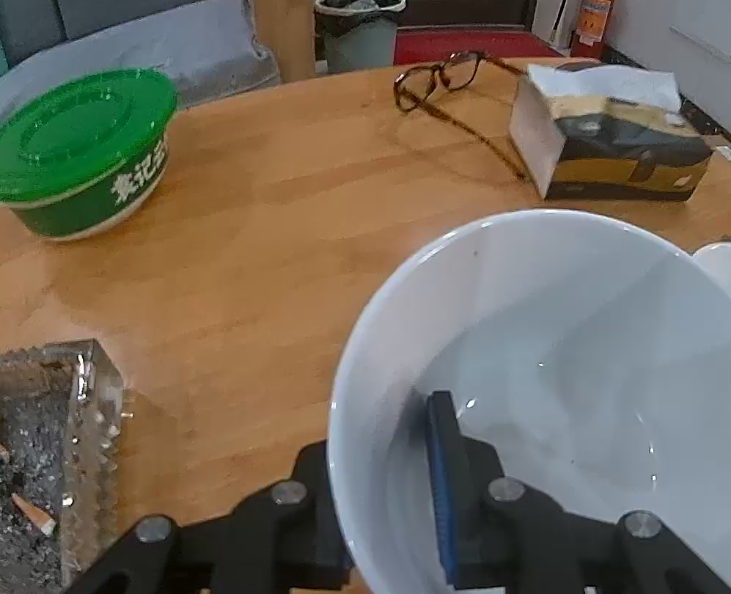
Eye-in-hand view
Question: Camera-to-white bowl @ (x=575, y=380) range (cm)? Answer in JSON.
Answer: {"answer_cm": 13.2}

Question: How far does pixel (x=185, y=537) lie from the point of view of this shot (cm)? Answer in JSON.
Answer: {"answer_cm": 7.2}

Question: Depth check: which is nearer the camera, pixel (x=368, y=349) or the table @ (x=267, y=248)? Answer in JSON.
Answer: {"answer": "pixel (x=368, y=349)"}

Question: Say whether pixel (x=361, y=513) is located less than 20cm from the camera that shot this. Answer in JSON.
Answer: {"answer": true}

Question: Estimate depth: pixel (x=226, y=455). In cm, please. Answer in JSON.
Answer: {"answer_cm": 20.2}

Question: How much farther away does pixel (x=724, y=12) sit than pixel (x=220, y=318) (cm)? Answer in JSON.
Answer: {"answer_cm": 67.7}

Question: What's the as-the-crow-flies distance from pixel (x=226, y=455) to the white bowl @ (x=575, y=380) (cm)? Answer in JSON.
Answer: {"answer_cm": 16.1}

